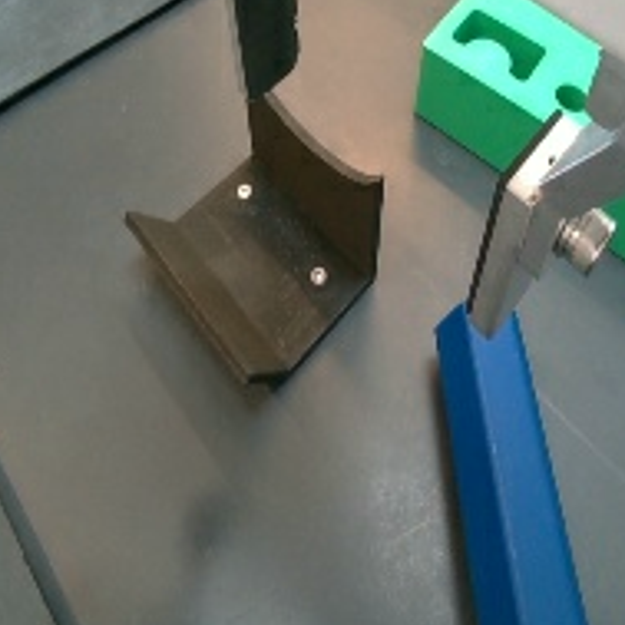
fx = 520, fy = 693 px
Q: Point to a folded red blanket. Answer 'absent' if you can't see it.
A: absent
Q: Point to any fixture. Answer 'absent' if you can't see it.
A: (266,252)
